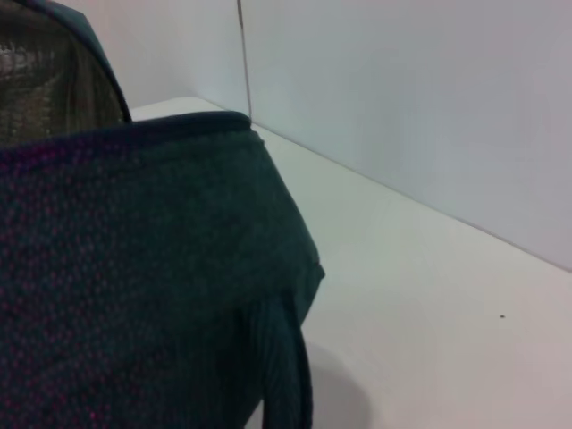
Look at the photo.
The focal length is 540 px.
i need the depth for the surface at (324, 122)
506 millimetres.
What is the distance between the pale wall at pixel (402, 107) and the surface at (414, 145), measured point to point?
31 millimetres.
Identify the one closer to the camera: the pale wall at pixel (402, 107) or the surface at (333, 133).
The pale wall at pixel (402, 107).
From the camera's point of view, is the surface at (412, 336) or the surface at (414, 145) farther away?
The surface at (414, 145).
